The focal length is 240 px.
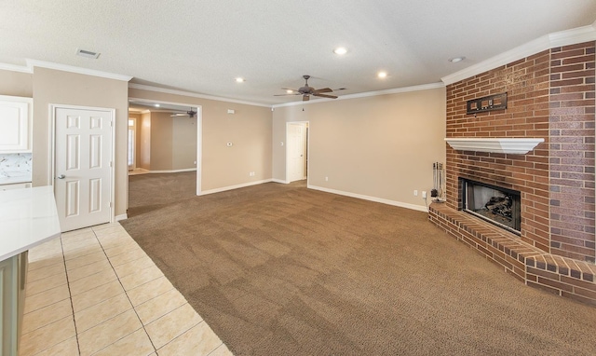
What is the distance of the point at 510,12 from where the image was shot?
85.7 inches

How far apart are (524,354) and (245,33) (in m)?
3.62

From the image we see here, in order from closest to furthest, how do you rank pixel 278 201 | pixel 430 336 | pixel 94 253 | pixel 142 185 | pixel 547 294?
pixel 430 336 < pixel 547 294 < pixel 94 253 < pixel 278 201 < pixel 142 185

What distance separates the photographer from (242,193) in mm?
6562

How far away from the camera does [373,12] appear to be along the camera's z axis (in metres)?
2.20

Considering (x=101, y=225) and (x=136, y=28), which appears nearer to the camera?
(x=136, y=28)

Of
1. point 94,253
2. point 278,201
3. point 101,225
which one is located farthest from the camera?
point 278,201

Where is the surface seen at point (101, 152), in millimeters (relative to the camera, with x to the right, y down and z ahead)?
(-3351, -438, 4117)

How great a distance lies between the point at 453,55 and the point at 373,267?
297 centimetres

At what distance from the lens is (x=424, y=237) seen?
3631 millimetres

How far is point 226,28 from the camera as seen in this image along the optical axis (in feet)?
8.28

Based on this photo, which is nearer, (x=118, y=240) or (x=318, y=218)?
(x=118, y=240)

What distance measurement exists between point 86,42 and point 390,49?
3715mm

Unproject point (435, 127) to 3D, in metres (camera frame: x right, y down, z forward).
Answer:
(2.73, -1.01, 4.79)

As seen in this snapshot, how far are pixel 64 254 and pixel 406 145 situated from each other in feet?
19.6

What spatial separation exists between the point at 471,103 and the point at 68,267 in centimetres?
581

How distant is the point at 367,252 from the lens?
10.3ft

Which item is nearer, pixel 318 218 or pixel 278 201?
pixel 318 218

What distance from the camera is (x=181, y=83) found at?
490 centimetres

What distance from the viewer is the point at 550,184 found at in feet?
8.40

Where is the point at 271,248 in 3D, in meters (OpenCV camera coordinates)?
(-0.36, 0.94, 3.23)

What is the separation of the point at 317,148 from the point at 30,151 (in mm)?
5630

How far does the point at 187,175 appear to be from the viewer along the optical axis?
9.77m
